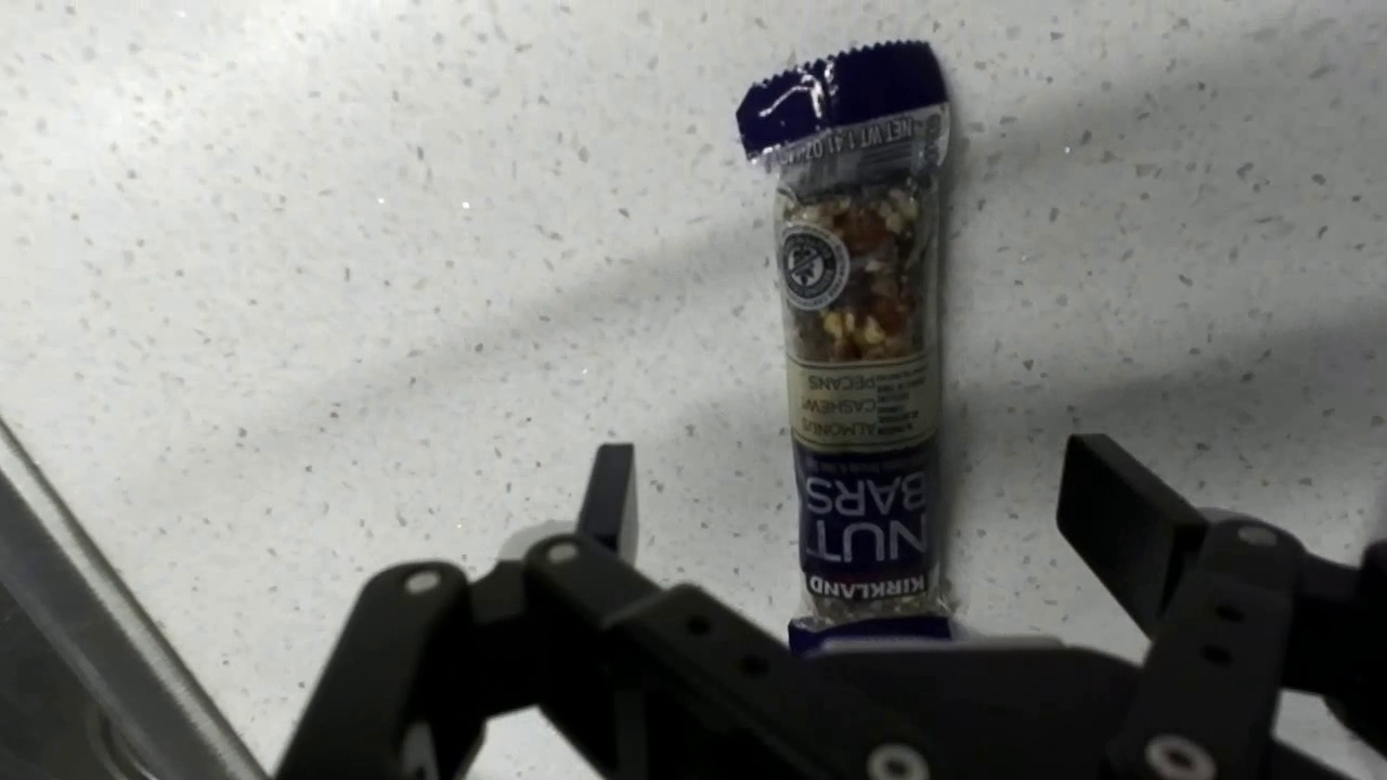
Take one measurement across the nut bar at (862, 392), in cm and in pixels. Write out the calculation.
Physical size: about 14.3 cm
Endpoints: (839, 53), (879, 626)
Apparent size = sqrt((879 - 839)^2 + (626 - 53)^2) = 574 px
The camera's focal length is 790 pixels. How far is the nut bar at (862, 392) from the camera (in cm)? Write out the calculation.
Distance = focal length * physical size / apparent size = 790 * 14.3 / 574 = 19.7 cm
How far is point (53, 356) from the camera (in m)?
0.23
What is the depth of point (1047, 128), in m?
0.18
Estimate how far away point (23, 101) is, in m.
0.20
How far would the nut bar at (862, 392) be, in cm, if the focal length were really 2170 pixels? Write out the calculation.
Distance = focal length * physical size / apparent size = 2170 * 14.3 / 574 = 54.1 cm
